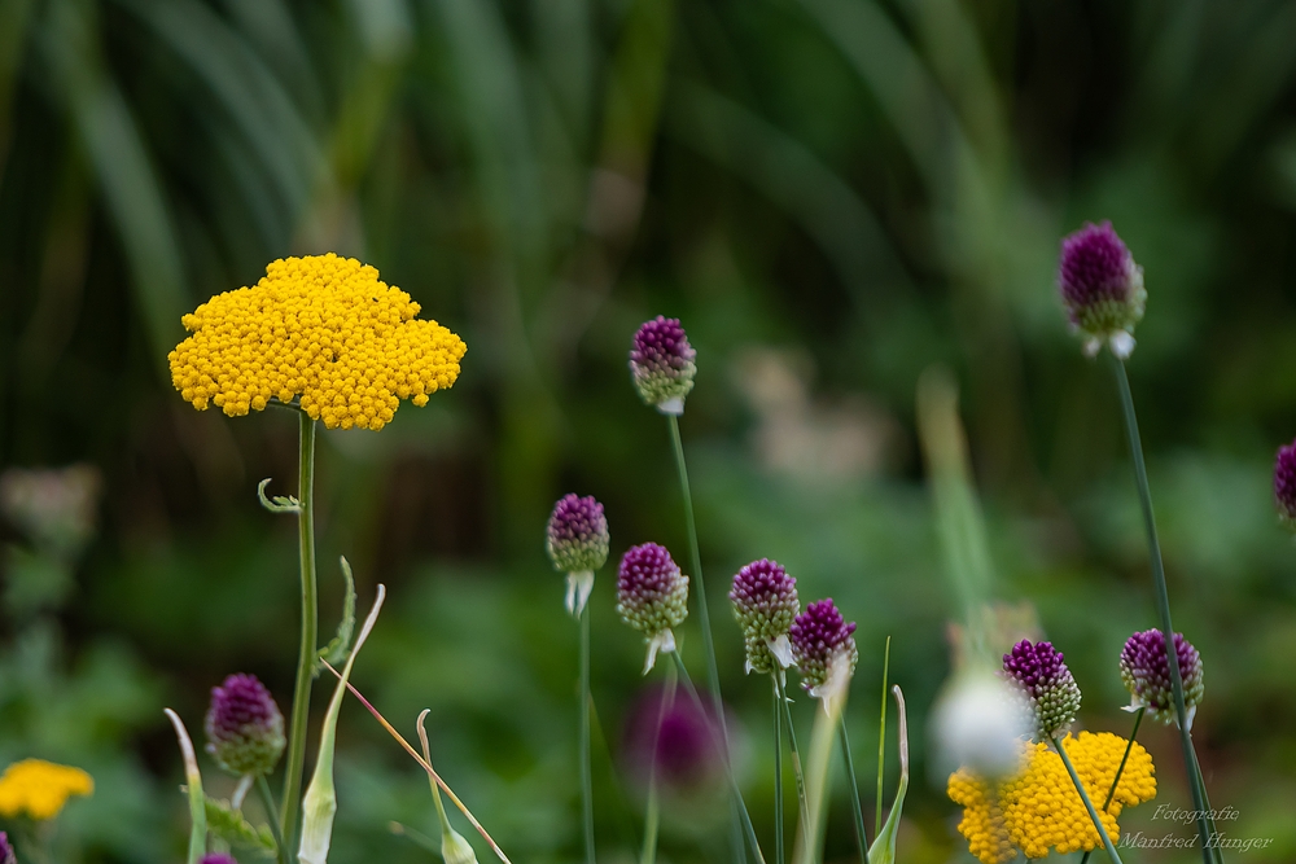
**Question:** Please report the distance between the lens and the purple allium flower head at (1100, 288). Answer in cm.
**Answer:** 45.5

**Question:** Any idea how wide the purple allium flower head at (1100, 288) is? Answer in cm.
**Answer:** 2.3

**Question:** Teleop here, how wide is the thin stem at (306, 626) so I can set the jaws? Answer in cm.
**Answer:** 0.4

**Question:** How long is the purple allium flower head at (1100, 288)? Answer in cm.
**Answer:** 3.8

